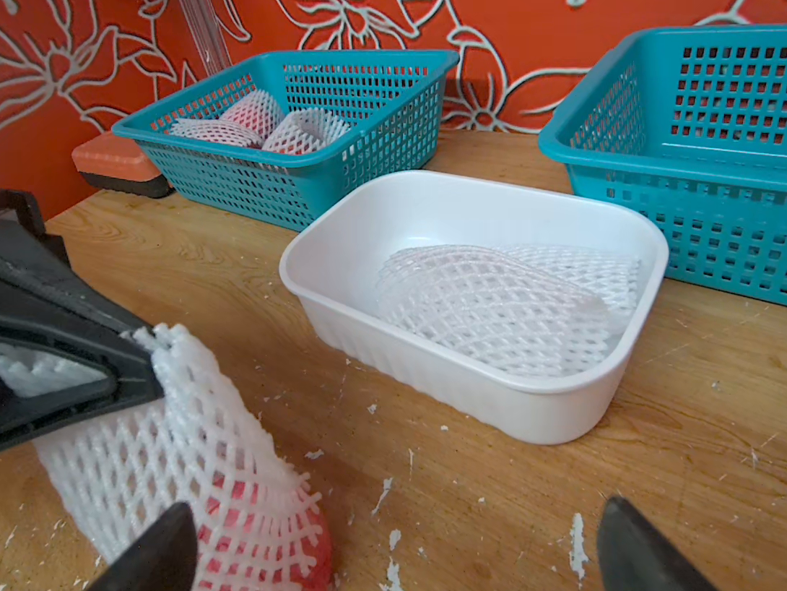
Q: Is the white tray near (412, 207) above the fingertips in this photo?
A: Yes.
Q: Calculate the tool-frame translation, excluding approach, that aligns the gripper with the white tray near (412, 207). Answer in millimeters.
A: It's 8 millimeters to the right and 80 millimeters down.
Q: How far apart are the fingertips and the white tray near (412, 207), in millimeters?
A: That's about 364 millimeters.
